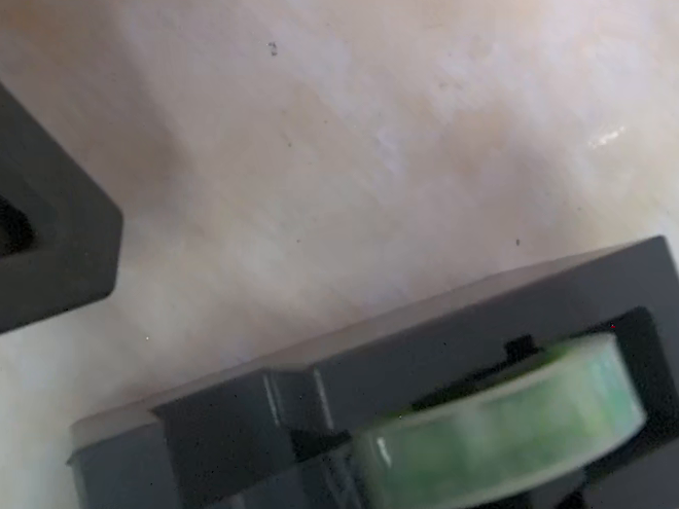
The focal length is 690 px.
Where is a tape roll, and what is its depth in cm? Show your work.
Pixel: (478, 448)
Endpoints: (365, 495), (630, 379)
Size in pixels = √((630 − 365)² + (495 − 379)²) = 289 px
Physical size ≈ 4.6 cm
Distance = focal length × physical size / size in pixels = 690 × 4.6 / 289 = 11.0 cm
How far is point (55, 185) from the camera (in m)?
0.11
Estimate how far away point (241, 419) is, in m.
0.12
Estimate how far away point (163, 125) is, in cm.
16.5
